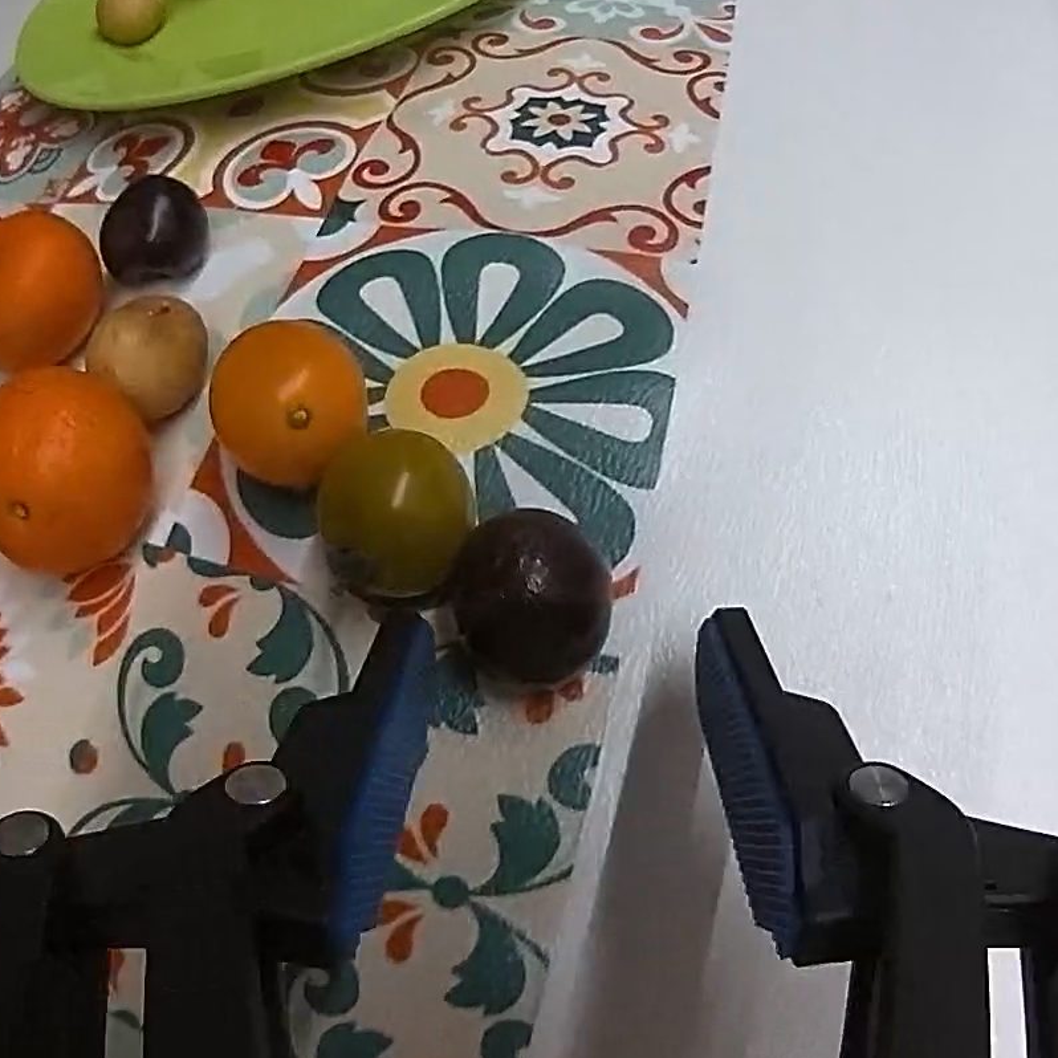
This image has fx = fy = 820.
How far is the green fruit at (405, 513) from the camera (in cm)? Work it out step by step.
Real span ≈ 2.7 cm
Edges: (316, 513), (475, 513)
Span in the image = 475 - 316 = 159 px
Distance = focal length · real span / span in the image = 820 · 2.7 / 159 = 13.9 cm
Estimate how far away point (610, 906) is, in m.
0.113
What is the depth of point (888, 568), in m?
0.143
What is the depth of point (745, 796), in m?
0.088
